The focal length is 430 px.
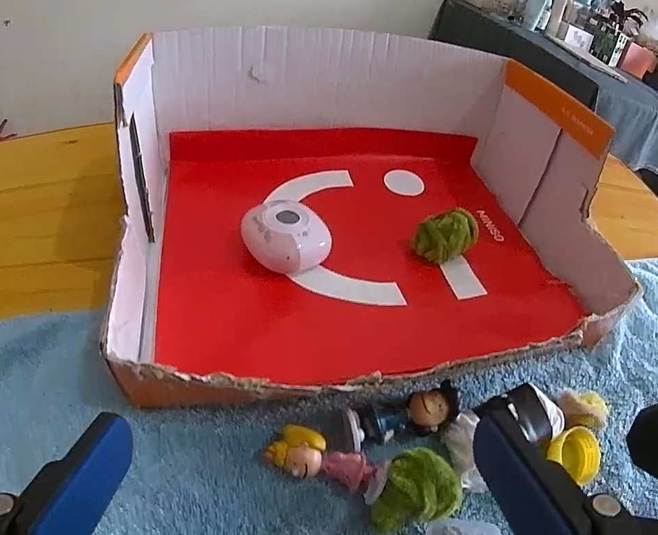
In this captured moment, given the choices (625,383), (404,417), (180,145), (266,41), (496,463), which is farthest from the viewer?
(180,145)

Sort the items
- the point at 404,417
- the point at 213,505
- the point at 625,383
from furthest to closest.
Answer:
the point at 625,383 → the point at 404,417 → the point at 213,505

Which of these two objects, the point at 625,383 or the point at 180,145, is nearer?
the point at 625,383

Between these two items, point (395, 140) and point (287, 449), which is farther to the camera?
point (395, 140)

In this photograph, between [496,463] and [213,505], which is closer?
[496,463]

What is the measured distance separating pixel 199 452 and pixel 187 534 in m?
0.037

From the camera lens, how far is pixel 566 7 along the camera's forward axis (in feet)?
3.126

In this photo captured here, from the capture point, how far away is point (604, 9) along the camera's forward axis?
3.370ft

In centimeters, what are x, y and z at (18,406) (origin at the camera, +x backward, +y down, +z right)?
(-15.7, 6.6, -15.1)

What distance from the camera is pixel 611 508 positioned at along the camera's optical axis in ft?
0.201

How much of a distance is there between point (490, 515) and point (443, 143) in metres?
0.288

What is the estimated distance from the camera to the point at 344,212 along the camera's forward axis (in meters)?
0.291

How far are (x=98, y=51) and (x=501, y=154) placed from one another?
1.162 meters

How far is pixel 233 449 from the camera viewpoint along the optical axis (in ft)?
0.545

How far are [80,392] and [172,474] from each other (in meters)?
0.062

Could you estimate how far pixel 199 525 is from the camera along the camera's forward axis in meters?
0.141

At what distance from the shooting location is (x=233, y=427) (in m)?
0.171

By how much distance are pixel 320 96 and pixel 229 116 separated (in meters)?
0.070

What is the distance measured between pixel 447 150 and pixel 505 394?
232mm

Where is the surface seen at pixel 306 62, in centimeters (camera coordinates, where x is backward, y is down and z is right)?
(-28.0, -14.8, -1.4)

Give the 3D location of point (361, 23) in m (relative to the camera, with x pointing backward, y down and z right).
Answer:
(-1.147, -0.754, 0.109)

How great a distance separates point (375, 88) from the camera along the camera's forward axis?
0.997ft

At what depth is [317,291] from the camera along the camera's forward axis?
9.16 inches
